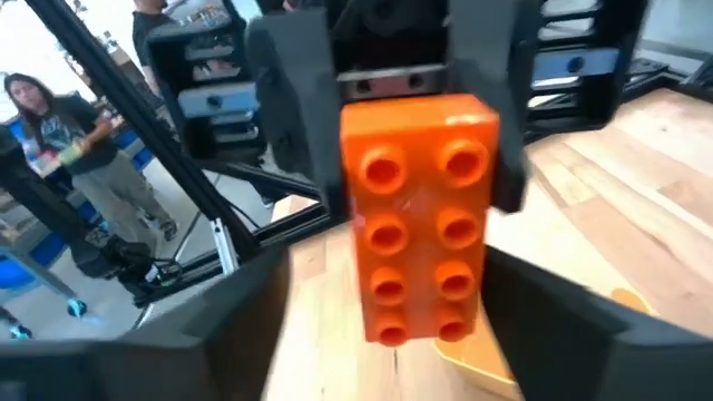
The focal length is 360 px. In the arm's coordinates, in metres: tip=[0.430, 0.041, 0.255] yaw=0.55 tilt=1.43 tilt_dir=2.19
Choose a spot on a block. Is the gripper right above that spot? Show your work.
Block: pixel (421, 223)
Going straight down, the gripper lands: below the image
Gap right in the image ≈ 0.015 m
Gap up in the image ≈ -0.017 m (measured in the arm's xy plane; from this camera angle, the point appears above the landing spot)
Image right, in the arm's axes = (cos(yaw), sin(yaw)) = (cos(0.55), sin(0.55)) = (0.853, 0.523)
Image up, in the arm's axes = (-sin(yaw), cos(yaw)) = (-0.523, 0.853)
Move = gap right · image right + gap up · image up = 0.015 · (0.853, 0.523) + (-0.017) · (-0.523, 0.853) = (0.022, -0.007) m
New position = tip + move = (0.430, 0.041) + (0.022, -0.007) = (0.452, 0.034) m
Length of the move = √(0.022² + (-0.007)²) = 0.023 m
Lined up (within 0.02 m)? 0.023 ≥ 0.02, so no
